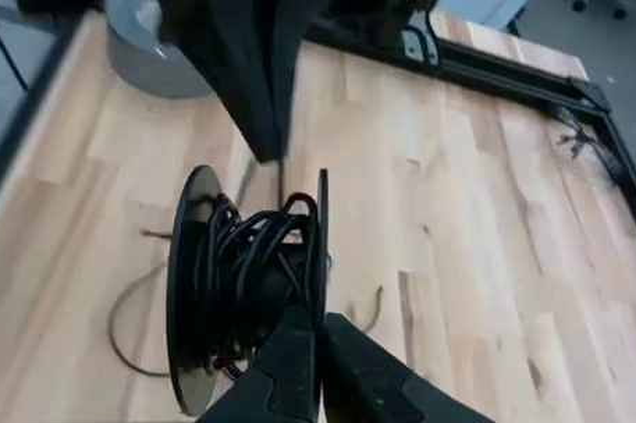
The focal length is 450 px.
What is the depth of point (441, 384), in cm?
38.9
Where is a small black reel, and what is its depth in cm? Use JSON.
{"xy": [247, 263], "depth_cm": 12.2}
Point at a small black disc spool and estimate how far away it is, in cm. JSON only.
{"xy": [191, 356], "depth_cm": 11.6}
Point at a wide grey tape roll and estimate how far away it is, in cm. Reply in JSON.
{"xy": [153, 67], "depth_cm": 44.3}
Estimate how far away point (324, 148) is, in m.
0.500
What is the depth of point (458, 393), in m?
0.388
